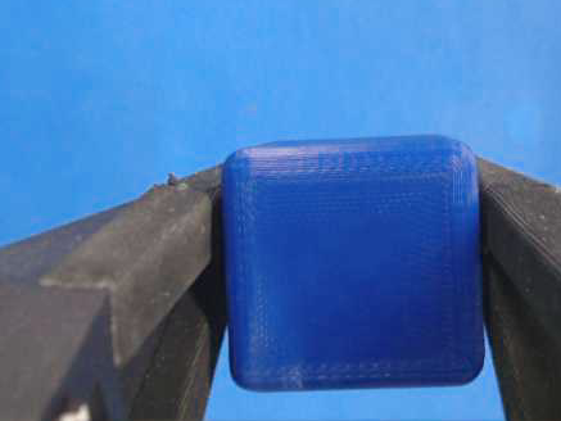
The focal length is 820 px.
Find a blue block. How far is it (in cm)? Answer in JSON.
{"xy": [354, 274], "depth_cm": 12.5}
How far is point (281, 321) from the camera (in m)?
0.125
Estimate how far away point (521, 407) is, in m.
0.127
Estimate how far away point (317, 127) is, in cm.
27.3
